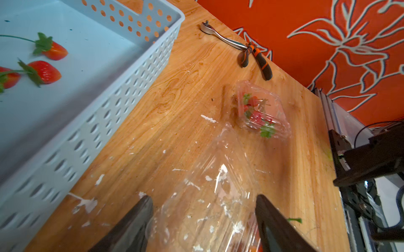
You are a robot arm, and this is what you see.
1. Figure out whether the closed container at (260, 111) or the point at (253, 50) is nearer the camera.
the closed container at (260, 111)
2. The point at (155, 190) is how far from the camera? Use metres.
~0.154 metres
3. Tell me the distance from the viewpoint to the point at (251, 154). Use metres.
~0.236 metres
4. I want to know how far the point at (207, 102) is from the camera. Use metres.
~0.256 metres
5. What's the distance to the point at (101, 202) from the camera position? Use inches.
~5.2 inches
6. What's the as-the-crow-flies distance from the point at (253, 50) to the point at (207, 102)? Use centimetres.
~27.7 centimetres
